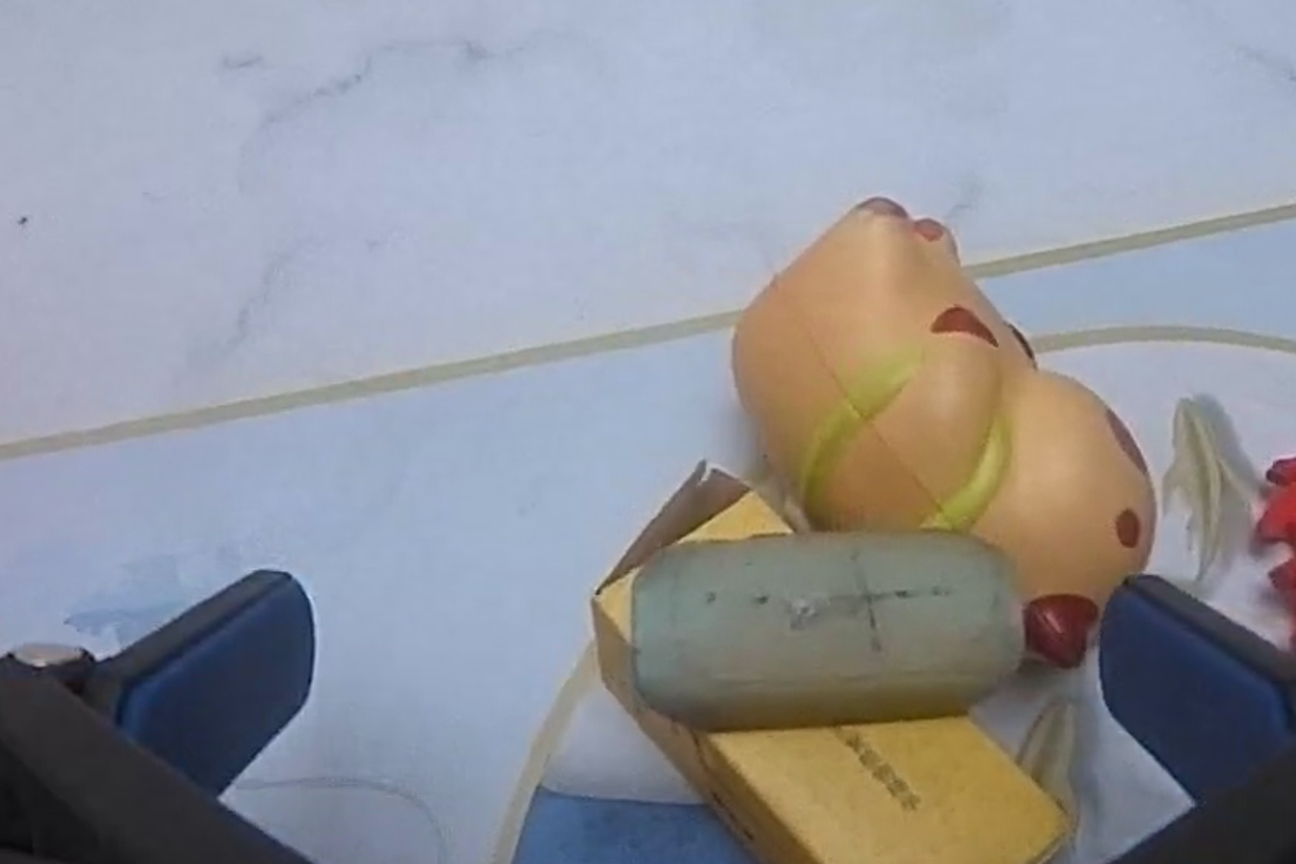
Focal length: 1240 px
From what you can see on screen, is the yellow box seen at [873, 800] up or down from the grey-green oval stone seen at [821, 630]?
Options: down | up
down
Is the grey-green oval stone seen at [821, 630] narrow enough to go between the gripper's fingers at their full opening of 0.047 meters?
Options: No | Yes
Yes
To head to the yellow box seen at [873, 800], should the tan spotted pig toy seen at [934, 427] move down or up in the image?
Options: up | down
down
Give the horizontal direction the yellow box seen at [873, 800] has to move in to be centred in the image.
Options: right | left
left
